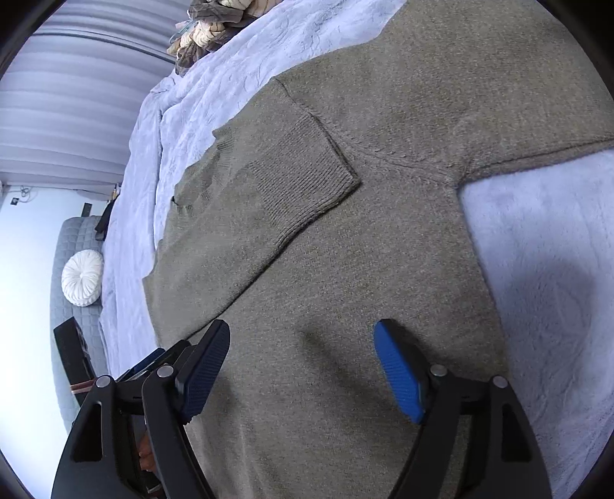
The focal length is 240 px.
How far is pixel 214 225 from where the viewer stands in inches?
9.66

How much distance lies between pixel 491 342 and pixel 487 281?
2.9 centimetres

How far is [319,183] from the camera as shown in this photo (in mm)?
163

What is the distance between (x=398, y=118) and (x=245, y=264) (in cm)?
16.5

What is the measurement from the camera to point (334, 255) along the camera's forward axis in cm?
15.1

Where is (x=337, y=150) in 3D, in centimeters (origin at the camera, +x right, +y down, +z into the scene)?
(2.6, -8.0, 15.5)

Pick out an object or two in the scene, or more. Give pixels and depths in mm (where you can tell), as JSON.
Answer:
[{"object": "lilac blanket", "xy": [537, 268]}, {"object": "white round cushion", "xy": [82, 278]}, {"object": "sweater", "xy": [345, 288], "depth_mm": 142}]

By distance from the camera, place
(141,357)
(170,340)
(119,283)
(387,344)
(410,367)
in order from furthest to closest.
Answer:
1. (119,283)
2. (141,357)
3. (170,340)
4. (387,344)
5. (410,367)

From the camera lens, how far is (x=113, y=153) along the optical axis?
133.7 centimetres

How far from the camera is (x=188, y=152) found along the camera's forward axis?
31.3 centimetres

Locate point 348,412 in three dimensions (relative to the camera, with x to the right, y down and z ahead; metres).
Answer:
(0.029, 0.094, 0.124)

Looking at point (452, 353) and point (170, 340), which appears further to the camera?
point (170, 340)

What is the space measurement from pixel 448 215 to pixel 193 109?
0.46 metres

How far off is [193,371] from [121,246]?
0.84 metres

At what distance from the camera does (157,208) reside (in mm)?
404

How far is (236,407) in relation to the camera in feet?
0.63

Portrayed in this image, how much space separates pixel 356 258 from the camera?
14.1 centimetres

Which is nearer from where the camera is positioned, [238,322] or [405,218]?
[405,218]
